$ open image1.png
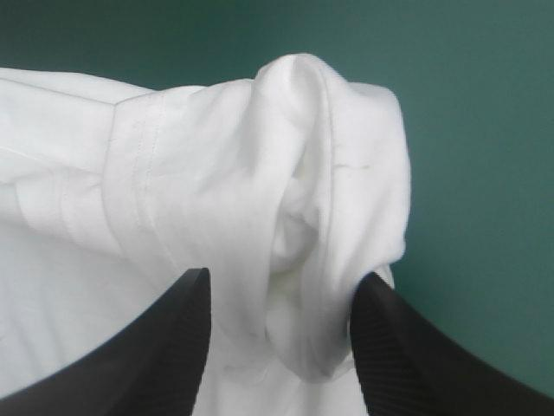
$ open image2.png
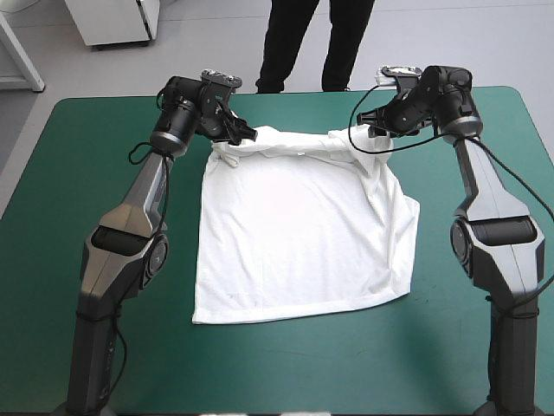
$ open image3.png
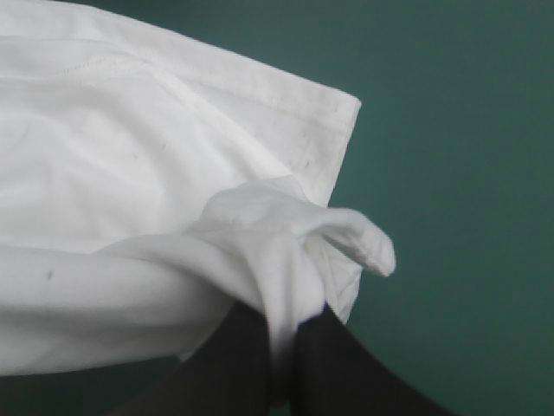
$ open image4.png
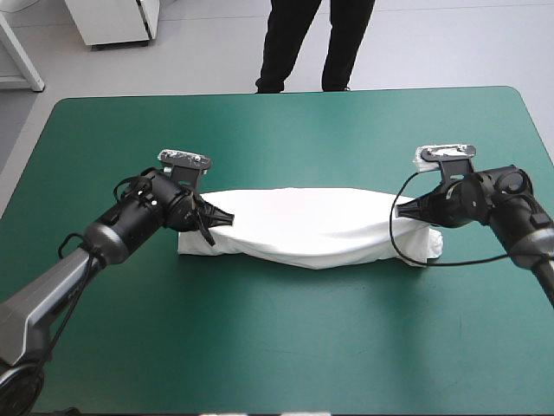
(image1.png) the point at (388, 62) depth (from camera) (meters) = 0.215
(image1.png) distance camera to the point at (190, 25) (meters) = 0.238
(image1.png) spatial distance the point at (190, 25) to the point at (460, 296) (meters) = 0.197
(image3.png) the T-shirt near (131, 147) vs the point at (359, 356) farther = T-shirt near (131, 147)
